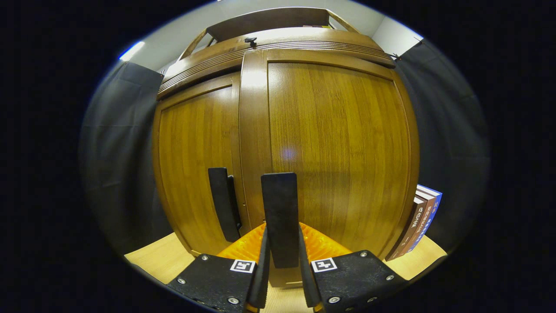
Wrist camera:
Point (299, 175) and point (169, 118): which is further from the camera? Return JSON. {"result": "point (169, 118)"}
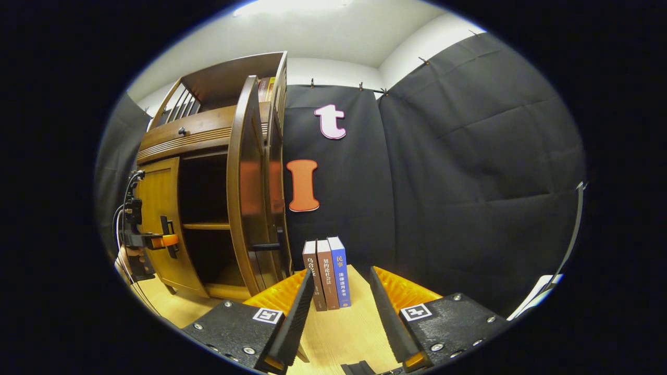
Point (271, 224) and point (333, 86): which is further from the camera? Return JSON. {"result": "point (333, 86)"}
